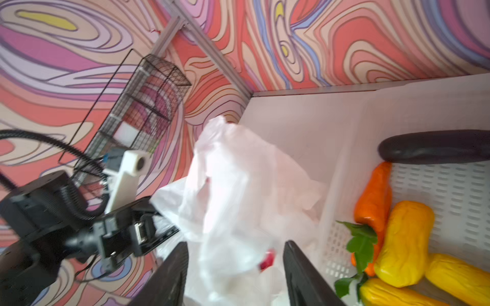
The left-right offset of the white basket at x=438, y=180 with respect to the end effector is 33 centimetres to the right.
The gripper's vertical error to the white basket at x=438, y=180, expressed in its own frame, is 7 centimetres down.
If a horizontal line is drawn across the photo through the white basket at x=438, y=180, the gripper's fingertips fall below it.
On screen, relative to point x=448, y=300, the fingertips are higher.
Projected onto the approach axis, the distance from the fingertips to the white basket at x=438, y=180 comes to 16 centimetres.
